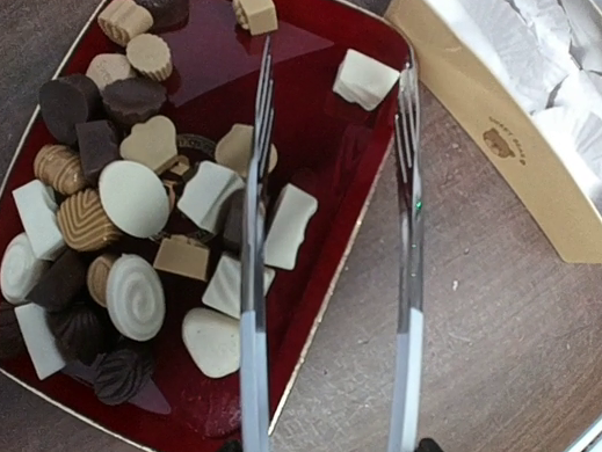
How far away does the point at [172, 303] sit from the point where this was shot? 177 millimetres.
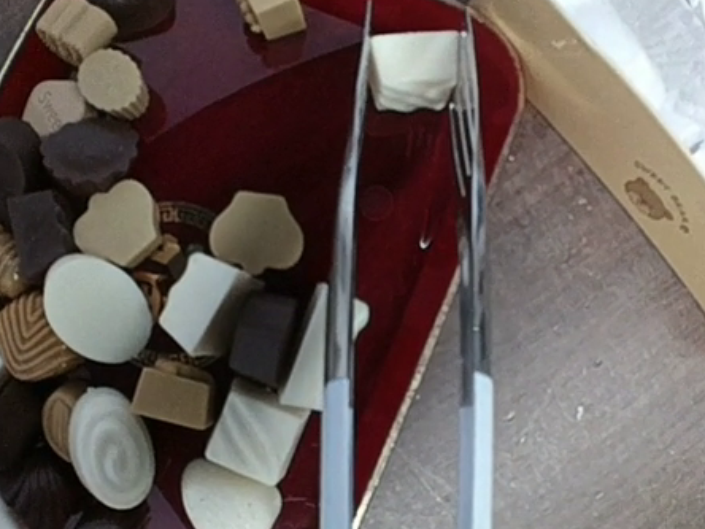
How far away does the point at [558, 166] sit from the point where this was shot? 179 millimetres.
